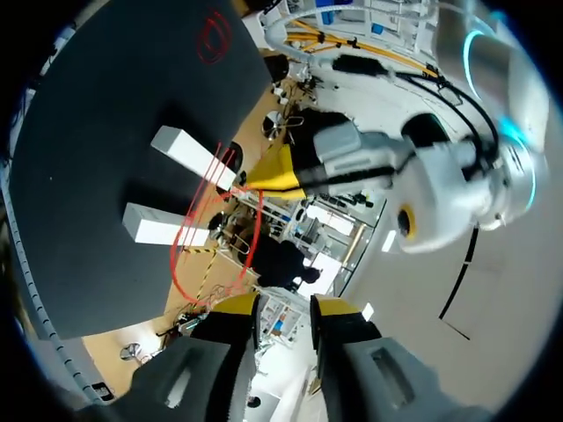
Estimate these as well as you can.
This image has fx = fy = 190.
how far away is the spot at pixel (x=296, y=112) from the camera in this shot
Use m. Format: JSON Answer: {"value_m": 2.451}
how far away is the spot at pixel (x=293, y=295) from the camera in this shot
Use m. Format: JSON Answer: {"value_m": 4.828}
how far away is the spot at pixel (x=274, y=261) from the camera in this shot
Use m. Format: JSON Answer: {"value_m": 1.715}
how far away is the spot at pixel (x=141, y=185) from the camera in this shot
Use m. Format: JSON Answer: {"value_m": 0.387}
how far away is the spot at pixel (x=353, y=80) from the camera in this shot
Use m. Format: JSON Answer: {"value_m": 1.979}
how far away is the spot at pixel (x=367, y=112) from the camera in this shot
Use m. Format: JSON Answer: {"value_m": 2.527}
